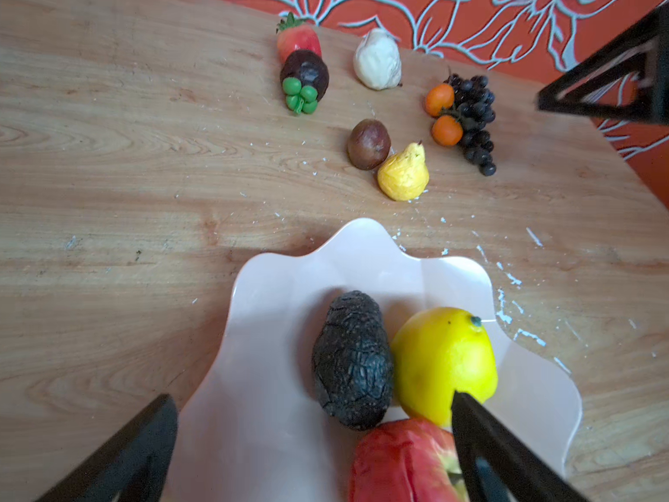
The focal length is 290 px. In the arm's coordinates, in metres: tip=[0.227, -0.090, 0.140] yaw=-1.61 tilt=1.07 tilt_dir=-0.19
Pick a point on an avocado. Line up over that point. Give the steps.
Avocado: at (353, 366)
Where the gripper would land: (264, 429)
Gap right in the image: about 0.047 m
Gap up in the image: about 0.029 m
Image right, in the arm's axes = (cos(yaw), sin(yaw)) = (cos(-1.61), sin(-1.61)) = (-0.039, -0.999)
Image up, in the arm's axes = (-sin(yaw), cos(yaw)) = (0.999, -0.039)
Move = gap right * image right + gap up * image up = 0.047 * (-0.039, -0.999) + 0.029 * (0.999, -0.039) = (0.027, -0.048) m
New position = tip + move = (0.227, -0.090) + (0.027, -0.048) = (0.254, -0.138) m
Length of the move = sqrt(0.027^2 + (-0.048)^2) = 0.055 m
Lined up before the move (within 0.02 m)? 0.055 >= 0.02, so no
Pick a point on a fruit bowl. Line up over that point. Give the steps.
Fruit bowl: at (263, 452)
Where the gripper would land: (264, 429)
Gap right in the image: about 0.001 m
Gap up in the image: about -0.012 m
Image right, in the arm's axes = (cos(yaw), sin(yaw)) = (cos(-1.61), sin(-1.61)) = (-0.039, -0.999)
Image up, in the arm's axes = (-sin(yaw), cos(yaw)) = (0.999, -0.039)
Move = gap right * image right + gap up * image up = 0.001 * (-0.039, -0.999) + (-0.012) * (0.999, -0.039) = (-0.012, -0.001) m
New position = tip + move = (0.227, -0.090) + (-0.012, -0.001) = (0.215, -0.091) m
Length of the move = sqrt((-0.012)^2 + (-0.001)^2) = 0.012 m
Lined up before the move (within 0.02 m)? 0.012 < 0.02, so yes
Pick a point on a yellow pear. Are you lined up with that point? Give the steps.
Yellow pear: at (402, 173)
Where the gripper would land: (264, 429)
Gap right in the image: about 0.130 m
Gap up in the image: about 0.223 m
Image right, in the arm's axes = (cos(yaw), sin(yaw)) = (cos(-1.61), sin(-1.61)) = (-0.039, -0.999)
Image up, in the arm's axes = (-sin(yaw), cos(yaw)) = (0.999, -0.039)
Move = gap right * image right + gap up * image up = 0.130 * (-0.039, -0.999) + 0.223 * (0.999, -0.039) = (0.218, -0.139) m
New position = tip + move = (0.227, -0.090) + (0.218, -0.139) = (0.445, -0.229) m
Length of the move = sqrt(0.218^2 + (-0.139)^2) = 0.259 m
Lined up (within 0.02 m)? 0.259 >= 0.02, so no
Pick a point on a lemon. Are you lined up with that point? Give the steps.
Lemon: at (442, 350)
Where the gripper would land: (264, 429)
Gap right in the image: about 0.095 m
Gap up in the image: about 0.035 m
Image right, in the arm's axes = (cos(yaw), sin(yaw)) = (cos(-1.61), sin(-1.61)) = (-0.039, -0.999)
Image up, in the arm's axes = (-sin(yaw), cos(yaw)) = (0.999, -0.039)
Move = gap right * image right + gap up * image up = 0.095 * (-0.039, -0.999) + 0.035 * (0.999, -0.039) = (0.031, -0.096) m
New position = tip + move = (0.227, -0.090) + (0.031, -0.096) = (0.258, -0.186) m
Length of the move = sqrt(0.031^2 + (-0.096)^2) = 0.101 m
Lined up (within 0.02 m)? 0.101 >= 0.02, so no
